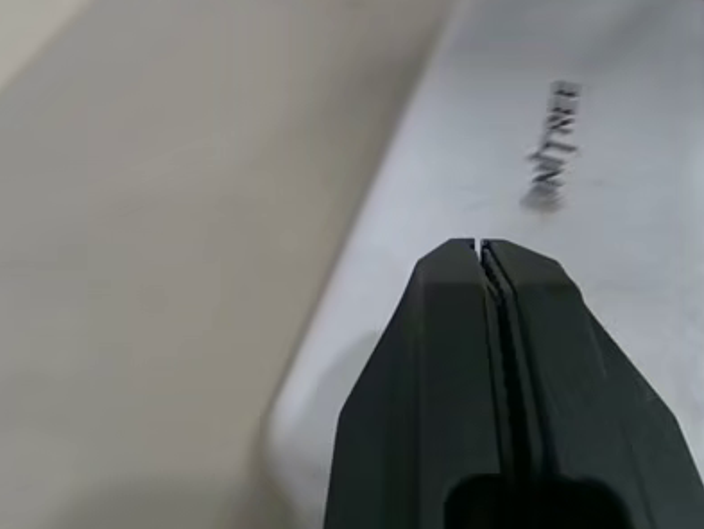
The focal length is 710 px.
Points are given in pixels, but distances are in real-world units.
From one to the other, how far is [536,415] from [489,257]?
0.089 ft

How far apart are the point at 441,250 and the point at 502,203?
54 millimetres

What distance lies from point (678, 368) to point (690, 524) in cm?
6.2

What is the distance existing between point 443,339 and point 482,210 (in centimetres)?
7.3

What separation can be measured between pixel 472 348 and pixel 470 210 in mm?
74

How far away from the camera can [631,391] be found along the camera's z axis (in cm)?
6.4

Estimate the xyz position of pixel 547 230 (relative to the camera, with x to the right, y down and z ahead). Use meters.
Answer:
(0.037, -0.006, 0.130)

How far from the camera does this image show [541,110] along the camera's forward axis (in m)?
0.17

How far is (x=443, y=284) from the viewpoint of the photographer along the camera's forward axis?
76mm

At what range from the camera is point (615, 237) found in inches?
5.06

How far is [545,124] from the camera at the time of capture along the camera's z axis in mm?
161

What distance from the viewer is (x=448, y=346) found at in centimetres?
6.8

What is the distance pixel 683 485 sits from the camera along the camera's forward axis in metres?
0.06

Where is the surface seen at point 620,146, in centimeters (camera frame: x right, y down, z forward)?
(6.0, -2.7, 15.2)

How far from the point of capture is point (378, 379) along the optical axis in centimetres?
6.9

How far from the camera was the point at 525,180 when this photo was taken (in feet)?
0.47

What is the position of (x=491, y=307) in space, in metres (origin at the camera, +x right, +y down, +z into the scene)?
(0.015, 0.005, 0.075)

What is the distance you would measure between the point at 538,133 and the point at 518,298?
9.6cm
